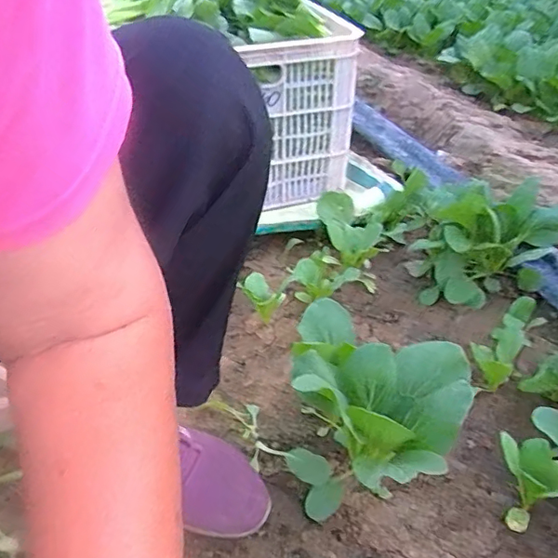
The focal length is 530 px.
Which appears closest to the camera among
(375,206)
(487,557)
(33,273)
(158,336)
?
(33,273)

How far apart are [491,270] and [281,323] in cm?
38.0

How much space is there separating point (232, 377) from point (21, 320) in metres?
0.480

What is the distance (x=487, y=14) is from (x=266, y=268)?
1.494 meters

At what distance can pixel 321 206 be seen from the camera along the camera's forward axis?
0.894 metres

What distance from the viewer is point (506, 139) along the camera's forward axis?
1.135 metres

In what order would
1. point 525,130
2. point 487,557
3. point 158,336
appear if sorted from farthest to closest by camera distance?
point 525,130, point 487,557, point 158,336

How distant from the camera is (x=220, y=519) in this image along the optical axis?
51.5 cm

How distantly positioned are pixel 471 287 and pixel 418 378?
313 millimetres

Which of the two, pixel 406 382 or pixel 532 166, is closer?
pixel 406 382

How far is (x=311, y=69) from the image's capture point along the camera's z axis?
87.6 cm

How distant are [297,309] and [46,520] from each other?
59.0 centimetres

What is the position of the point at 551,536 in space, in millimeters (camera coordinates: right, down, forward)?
(276, 260, 535)

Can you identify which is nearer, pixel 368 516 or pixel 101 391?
pixel 101 391

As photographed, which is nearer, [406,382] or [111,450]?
[111,450]

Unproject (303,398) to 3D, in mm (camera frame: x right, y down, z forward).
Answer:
(31, 153, 674)

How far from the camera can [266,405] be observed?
66.0cm

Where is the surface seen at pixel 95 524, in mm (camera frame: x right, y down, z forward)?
(-78, 104, 224)

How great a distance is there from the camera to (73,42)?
172 mm

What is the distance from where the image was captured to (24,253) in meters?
0.203

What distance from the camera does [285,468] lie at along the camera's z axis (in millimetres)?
582

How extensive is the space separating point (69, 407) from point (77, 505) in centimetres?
4.2

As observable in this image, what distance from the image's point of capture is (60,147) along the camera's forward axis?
183mm
